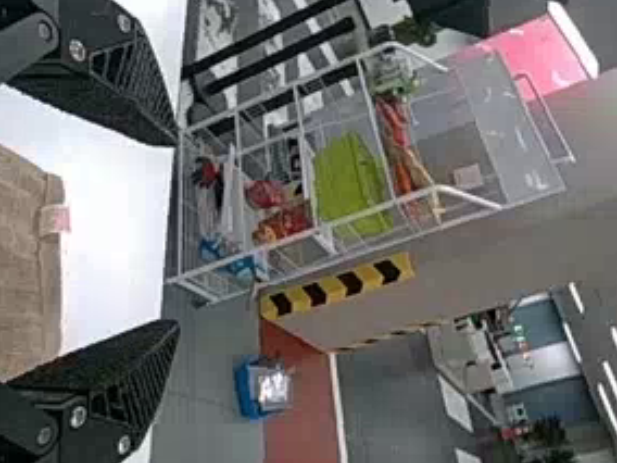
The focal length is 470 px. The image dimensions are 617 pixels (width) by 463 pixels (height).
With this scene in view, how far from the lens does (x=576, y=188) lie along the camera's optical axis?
1.899 meters

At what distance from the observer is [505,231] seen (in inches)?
78.11

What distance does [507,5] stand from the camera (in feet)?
20.482

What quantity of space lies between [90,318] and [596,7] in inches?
192.43

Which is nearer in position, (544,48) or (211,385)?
(211,385)

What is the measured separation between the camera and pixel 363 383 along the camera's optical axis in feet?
11.527

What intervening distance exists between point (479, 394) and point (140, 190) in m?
10.217

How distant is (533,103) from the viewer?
7.027 ft

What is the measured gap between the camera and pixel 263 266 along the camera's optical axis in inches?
67.68

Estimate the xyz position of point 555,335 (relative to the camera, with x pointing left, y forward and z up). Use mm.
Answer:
(-7160, 13028, -3035)

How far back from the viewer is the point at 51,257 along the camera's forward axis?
0.422 metres

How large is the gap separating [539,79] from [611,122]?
1.837 ft

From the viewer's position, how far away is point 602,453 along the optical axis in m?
11.887

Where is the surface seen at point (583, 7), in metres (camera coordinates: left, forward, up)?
(-2.590, 4.183, 2.112)

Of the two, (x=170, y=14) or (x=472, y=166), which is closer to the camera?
(x=170, y=14)

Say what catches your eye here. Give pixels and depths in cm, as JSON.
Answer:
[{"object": "towel", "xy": [9, 259], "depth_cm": 39.4}]

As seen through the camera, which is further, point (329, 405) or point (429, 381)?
point (429, 381)

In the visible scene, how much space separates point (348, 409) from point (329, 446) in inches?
17.92
